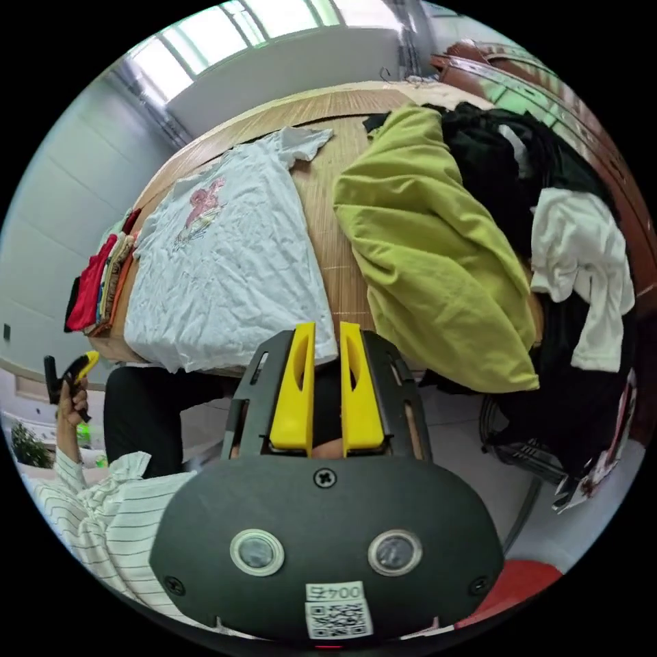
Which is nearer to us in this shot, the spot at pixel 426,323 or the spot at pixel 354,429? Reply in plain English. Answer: In this photo, of the spot at pixel 426,323 and the spot at pixel 354,429, the one closer to the camera is the spot at pixel 354,429.
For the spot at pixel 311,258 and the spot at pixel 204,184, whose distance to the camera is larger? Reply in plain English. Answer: Between the spot at pixel 311,258 and the spot at pixel 204,184, the greater distance from the camera belongs to the spot at pixel 204,184.
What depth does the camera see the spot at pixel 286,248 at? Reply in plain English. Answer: The spot at pixel 286,248 sits 27.6 centimetres from the camera.
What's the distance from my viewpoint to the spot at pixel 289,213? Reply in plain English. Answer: Relative to the camera, the spot at pixel 289,213 sits at a depth of 28.8 centimetres.
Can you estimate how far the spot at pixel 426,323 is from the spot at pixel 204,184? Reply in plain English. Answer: Straight-line distance, the spot at pixel 204,184 to the spot at pixel 426,323: 71.8 centimetres.
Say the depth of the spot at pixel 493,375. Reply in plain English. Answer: From the viewpoint of this photo, the spot at pixel 493,375 is 16.5 centimetres away.
